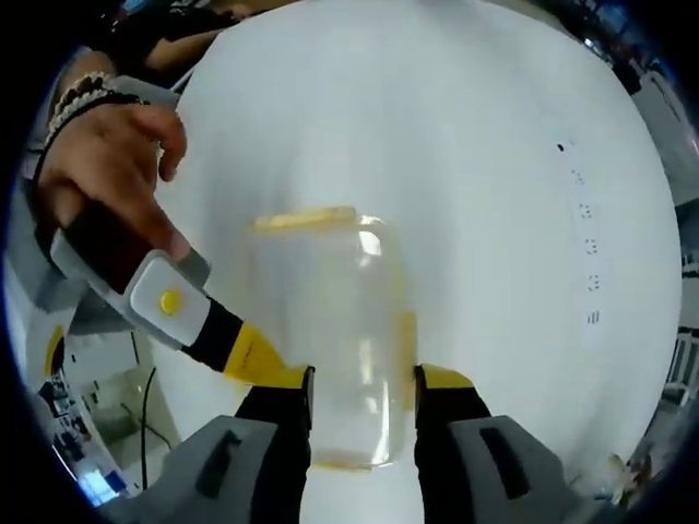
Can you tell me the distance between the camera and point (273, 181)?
0.21 metres

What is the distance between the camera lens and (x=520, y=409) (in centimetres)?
17.0

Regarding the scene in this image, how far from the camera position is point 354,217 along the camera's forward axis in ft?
0.65

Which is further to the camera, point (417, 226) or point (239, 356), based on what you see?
point (417, 226)

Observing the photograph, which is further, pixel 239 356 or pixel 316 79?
pixel 316 79

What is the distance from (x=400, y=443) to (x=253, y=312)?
0.20 metres

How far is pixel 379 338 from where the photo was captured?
0.629 ft

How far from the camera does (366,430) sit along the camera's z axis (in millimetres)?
187

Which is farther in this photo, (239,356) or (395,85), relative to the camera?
(395,85)

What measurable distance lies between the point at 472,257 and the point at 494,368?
0.362 ft

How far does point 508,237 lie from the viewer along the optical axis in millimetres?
183

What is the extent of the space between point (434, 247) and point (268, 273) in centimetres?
15.2

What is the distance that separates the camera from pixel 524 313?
0.18 meters

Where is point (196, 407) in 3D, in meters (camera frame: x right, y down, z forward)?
(-0.222, 0.194, 0.212)

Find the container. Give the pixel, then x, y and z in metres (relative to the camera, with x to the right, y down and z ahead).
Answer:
[328,349], at (-0.027, 0.075, 0.196)

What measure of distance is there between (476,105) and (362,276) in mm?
233

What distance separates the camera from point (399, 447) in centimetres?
18.3

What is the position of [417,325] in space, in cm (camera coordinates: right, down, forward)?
(5.0, 5.1, 18.9)
